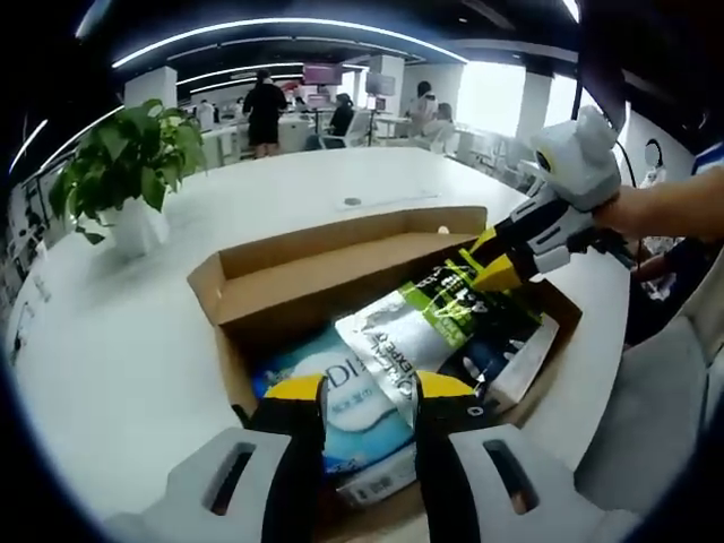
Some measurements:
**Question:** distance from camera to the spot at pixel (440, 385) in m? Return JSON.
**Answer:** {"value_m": 0.1}

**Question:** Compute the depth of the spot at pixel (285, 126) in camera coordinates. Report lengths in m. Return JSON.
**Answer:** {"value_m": 2.4}

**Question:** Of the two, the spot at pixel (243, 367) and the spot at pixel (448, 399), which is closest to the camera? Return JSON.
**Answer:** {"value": "spot at pixel (448, 399)"}

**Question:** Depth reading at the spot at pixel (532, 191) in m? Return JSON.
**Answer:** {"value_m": 1.9}

